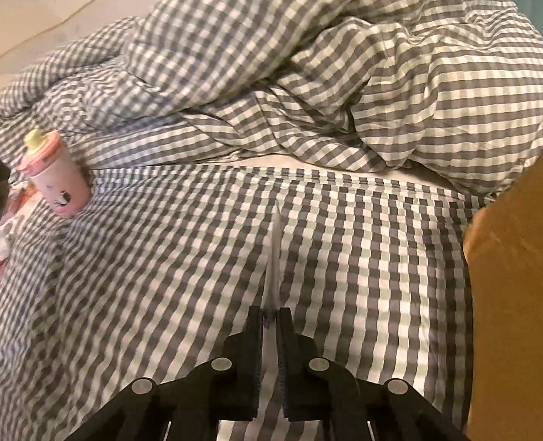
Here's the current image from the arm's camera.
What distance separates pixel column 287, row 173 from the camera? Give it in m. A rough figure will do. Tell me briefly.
0.31 m, roughly.
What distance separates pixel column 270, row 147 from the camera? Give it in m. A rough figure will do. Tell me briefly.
0.34 m, roughly.
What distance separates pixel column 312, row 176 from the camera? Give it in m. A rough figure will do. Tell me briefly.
0.30 m, roughly.
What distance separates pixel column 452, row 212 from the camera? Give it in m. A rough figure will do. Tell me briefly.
0.23 m, roughly.
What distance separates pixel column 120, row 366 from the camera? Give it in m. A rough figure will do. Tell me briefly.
0.17 m, roughly.
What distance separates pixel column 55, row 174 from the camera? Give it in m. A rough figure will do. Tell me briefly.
0.29 m, roughly.
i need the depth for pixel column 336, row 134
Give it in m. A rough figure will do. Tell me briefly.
0.31 m or so.
